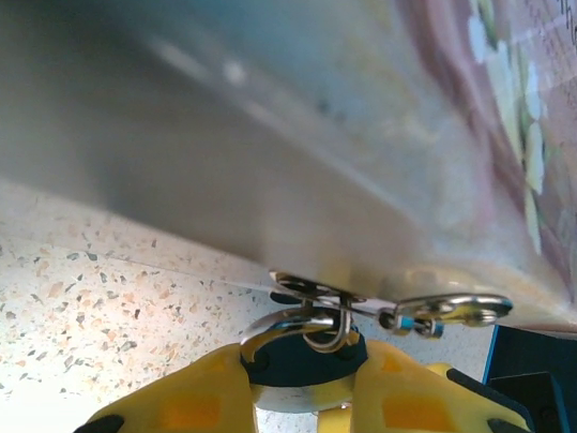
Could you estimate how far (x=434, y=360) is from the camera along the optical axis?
0.408 m

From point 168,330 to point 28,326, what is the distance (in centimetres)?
5.1

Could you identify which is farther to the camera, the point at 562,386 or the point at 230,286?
the point at 562,386

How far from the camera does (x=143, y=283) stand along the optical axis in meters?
0.154

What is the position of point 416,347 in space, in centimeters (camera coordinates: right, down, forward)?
(11.4, 11.7, 36.7)

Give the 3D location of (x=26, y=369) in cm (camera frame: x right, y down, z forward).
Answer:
(-8.0, 4.7, 12.8)

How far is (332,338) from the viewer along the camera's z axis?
84 millimetres

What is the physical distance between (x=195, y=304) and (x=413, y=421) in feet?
0.411

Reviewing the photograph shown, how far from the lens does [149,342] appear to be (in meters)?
0.159

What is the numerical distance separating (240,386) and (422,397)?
3.1cm

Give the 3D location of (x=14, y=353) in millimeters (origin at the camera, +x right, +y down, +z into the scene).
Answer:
(-82, 41, 125)

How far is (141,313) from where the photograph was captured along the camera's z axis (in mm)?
155

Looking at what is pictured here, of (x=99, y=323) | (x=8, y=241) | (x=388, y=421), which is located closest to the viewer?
(x=388, y=421)

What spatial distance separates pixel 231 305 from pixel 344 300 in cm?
11.3

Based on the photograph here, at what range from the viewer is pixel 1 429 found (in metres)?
0.126

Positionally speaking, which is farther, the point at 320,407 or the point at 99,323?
the point at 99,323

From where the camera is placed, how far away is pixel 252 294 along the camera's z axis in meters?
0.198

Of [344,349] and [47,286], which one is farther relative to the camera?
[47,286]

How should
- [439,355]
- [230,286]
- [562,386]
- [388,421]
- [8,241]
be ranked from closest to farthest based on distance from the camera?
[388,421] → [8,241] → [230,286] → [439,355] → [562,386]

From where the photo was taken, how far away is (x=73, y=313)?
0.136 metres

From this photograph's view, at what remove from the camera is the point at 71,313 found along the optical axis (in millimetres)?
136

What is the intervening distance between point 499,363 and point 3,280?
68.1cm

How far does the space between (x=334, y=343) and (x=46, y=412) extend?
0.356ft
